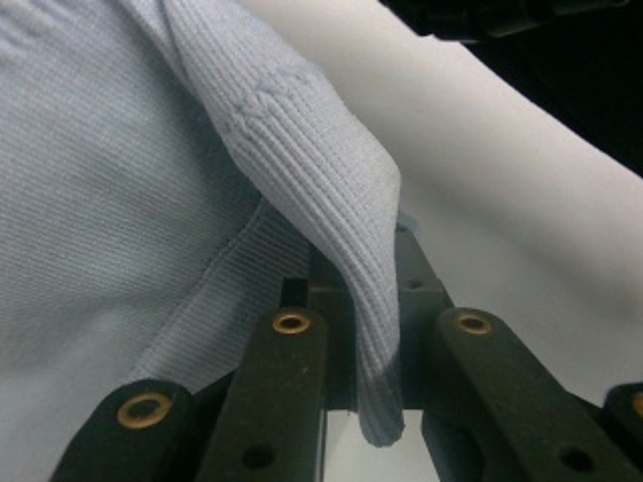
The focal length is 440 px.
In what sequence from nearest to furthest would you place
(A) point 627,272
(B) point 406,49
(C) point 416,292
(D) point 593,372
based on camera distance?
(C) point 416,292, (D) point 593,372, (A) point 627,272, (B) point 406,49

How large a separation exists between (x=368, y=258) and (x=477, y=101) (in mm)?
185

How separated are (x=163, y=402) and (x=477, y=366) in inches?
1.76

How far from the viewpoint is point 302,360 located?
2.57 inches

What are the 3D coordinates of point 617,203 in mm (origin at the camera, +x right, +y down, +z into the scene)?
(150, -19, 221)

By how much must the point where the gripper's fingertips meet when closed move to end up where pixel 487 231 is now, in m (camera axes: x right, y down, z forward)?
(0.067, -0.012, 0.085)

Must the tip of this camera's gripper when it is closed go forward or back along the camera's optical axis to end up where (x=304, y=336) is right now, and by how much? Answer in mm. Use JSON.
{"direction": "back", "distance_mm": 43}

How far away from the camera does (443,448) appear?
0.238 ft

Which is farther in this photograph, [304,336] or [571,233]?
[571,233]

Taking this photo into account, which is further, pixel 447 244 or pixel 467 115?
pixel 467 115

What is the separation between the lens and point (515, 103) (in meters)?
0.24

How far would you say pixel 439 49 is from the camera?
0.24 metres

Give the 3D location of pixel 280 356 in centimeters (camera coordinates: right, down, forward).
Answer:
(-0.6, 1.7, 6.6)

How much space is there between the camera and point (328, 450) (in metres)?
0.15

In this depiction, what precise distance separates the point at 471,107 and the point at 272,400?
0.21 metres

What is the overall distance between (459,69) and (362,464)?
0.20 metres

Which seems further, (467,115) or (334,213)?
(467,115)

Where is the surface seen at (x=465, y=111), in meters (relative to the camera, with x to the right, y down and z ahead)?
(0.075, -0.068, 0.229)

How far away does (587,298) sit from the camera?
194mm

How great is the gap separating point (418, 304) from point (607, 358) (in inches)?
5.75

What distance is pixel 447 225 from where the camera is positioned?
19.6cm

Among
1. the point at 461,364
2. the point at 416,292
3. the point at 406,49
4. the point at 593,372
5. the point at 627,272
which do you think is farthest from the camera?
the point at 406,49

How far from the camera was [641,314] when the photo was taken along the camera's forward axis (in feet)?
0.64

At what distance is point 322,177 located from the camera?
8.4 cm

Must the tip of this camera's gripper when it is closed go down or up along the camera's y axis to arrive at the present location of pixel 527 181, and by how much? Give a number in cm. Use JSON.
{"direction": "up", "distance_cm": 3.7}

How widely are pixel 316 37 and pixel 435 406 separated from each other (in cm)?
20.9

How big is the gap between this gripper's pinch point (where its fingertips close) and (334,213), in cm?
3.3
